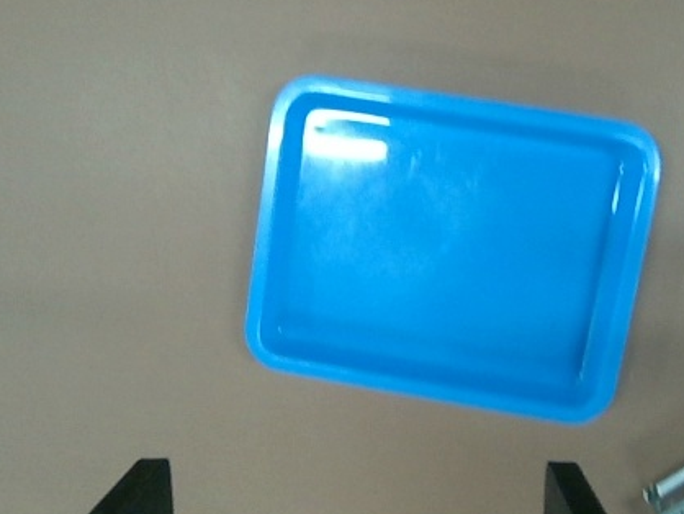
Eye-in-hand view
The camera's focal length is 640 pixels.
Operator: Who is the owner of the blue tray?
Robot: The photo cannot tell.
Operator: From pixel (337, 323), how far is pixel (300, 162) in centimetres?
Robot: 15.2 cm.
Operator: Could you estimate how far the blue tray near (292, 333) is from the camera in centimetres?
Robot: 60.5 cm.
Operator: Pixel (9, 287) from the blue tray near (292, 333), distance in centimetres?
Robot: 28.7 cm.
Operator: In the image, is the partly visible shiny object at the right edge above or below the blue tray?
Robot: Below
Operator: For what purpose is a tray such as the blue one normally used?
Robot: It is normally used to hold or carry items.
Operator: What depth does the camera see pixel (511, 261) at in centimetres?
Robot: 56.4 cm.
